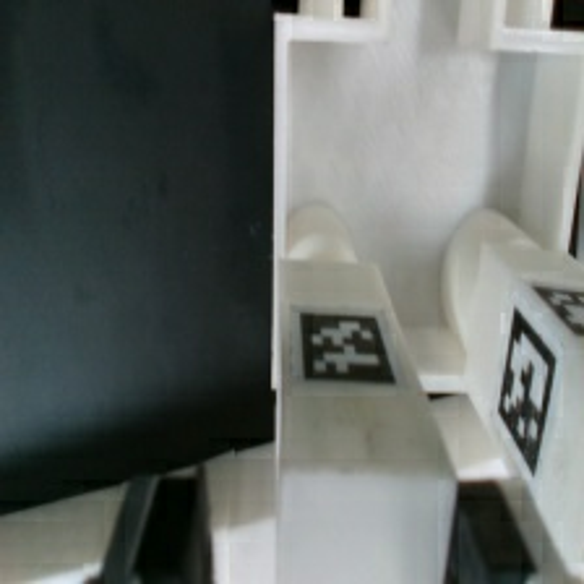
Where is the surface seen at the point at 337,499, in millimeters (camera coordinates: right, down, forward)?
(7, 21, 73)

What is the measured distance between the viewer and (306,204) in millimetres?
166

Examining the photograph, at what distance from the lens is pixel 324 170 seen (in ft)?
0.54

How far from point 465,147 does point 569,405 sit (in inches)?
3.07

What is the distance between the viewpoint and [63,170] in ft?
0.53

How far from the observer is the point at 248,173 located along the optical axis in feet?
0.54

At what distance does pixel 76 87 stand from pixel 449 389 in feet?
0.51

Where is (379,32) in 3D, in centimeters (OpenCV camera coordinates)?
(2.8, -4.8, 13.8)

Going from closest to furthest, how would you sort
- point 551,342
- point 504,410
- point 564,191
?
point 551,342 → point 504,410 → point 564,191

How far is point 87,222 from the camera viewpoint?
165 millimetres

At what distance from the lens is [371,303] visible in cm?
11.3

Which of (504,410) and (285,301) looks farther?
(504,410)

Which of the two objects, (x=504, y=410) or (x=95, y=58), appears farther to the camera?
(x=95, y=58)

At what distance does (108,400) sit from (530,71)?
190 mm

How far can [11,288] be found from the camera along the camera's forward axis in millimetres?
169

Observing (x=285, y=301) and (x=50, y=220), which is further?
(x=50, y=220)

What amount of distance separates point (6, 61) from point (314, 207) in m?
0.12

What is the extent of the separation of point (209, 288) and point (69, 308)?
0.191ft

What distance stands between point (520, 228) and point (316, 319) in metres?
0.11

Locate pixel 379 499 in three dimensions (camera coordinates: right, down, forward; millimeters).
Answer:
(15, 21, 74)

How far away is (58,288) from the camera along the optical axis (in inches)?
6.68

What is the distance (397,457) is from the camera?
0.08 metres

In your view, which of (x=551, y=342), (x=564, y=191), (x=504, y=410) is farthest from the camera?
(x=564, y=191)
